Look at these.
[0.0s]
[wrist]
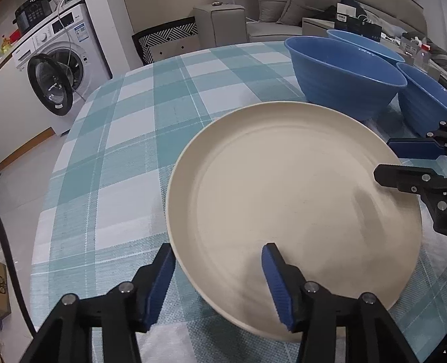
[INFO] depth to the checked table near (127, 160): 0.227 metres
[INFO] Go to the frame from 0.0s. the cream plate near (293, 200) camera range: 0.155 metres
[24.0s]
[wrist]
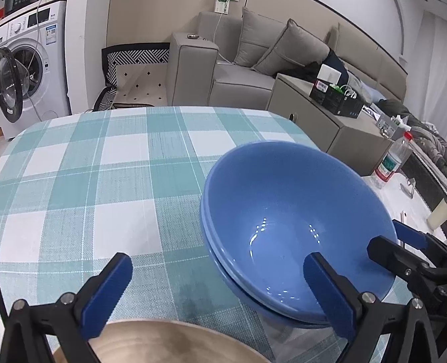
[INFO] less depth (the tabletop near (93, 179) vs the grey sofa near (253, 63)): the tabletop
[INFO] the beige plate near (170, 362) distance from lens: 0.109 metres
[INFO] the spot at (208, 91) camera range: 0.950 metres
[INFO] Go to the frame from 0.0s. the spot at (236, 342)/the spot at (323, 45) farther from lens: the spot at (323, 45)
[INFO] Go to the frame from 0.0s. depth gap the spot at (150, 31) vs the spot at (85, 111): 0.923 metres
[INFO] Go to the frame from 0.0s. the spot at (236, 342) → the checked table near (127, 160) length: 0.221 metres
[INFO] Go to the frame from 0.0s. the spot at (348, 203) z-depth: 0.146 metres
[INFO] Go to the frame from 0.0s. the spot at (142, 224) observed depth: 0.171 metres
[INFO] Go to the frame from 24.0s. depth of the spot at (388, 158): 0.503 metres
